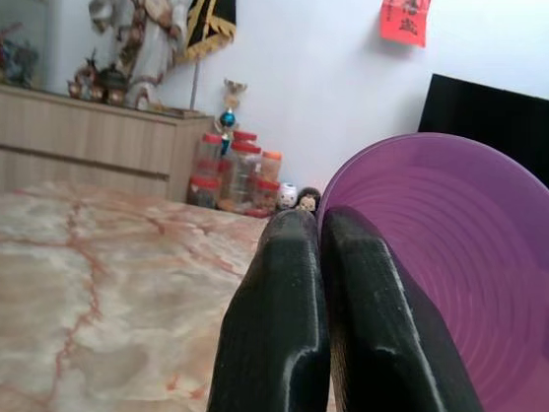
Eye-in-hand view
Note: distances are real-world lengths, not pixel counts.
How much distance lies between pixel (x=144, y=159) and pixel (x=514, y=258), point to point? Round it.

45 in.

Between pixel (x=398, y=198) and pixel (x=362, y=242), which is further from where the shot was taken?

Pixel (x=398, y=198).

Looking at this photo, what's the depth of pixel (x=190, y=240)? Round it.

28 in.

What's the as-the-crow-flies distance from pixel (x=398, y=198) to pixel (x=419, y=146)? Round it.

1 in.

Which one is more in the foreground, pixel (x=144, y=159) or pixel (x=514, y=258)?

Pixel (x=514, y=258).

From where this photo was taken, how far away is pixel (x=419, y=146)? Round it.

4 in.

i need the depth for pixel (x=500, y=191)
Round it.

5 in.

